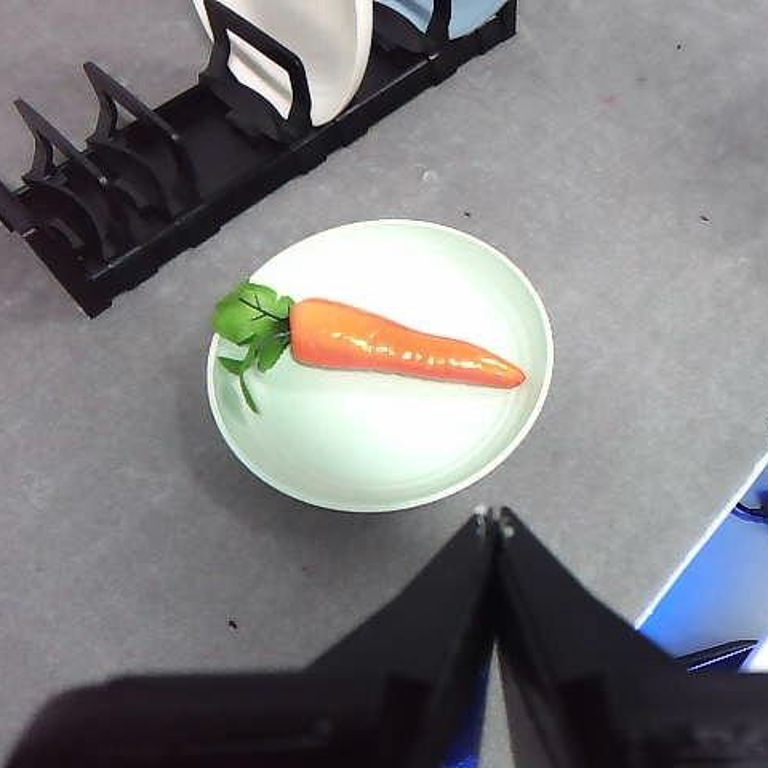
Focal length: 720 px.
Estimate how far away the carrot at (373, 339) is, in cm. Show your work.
Real size ≈ 12.6 cm
Opposite edges: (290, 328), (503, 358)
Apparent size = √((503 − 290)² + (358 − 328)²) = 215 px
Depth = focal length × real size / apparent size = 720 × 12.6 / 215 = 42.2 cm
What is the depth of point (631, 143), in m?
0.548
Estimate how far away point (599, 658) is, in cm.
8.1
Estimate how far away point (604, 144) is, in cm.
54.7
